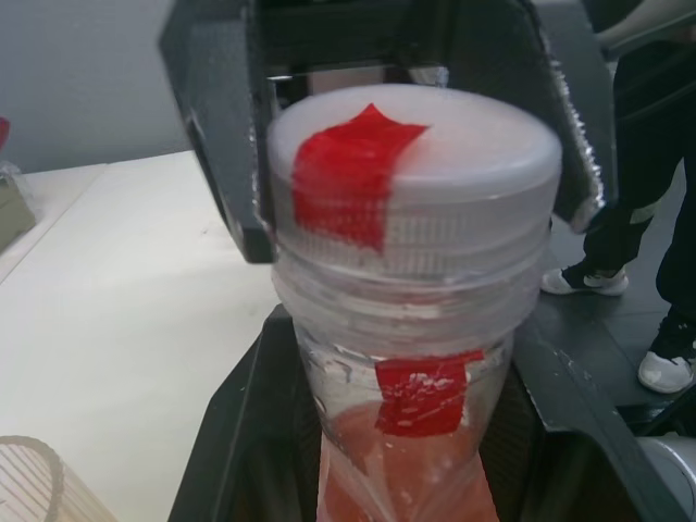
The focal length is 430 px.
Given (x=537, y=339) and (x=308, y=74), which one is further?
(x=308, y=74)

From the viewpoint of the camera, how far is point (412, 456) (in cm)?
6.2

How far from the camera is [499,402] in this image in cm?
6.4

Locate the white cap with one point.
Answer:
(419, 163)

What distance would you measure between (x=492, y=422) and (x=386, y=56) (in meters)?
0.080

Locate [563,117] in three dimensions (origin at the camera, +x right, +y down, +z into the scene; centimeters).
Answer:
(2.9, -1.9, 5.6)

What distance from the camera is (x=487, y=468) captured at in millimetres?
70

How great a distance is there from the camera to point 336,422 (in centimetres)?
6.3

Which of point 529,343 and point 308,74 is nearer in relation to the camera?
point 529,343

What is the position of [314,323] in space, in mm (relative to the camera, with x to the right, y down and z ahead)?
(-4, 8, 57)

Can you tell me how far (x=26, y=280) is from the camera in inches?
15.22

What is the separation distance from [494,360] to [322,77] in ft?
0.252

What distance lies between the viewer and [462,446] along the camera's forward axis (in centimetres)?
6.3

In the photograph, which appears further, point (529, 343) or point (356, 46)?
point (356, 46)

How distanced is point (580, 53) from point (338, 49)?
5.5cm

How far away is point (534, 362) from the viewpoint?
0.204ft

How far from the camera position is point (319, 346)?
58 mm
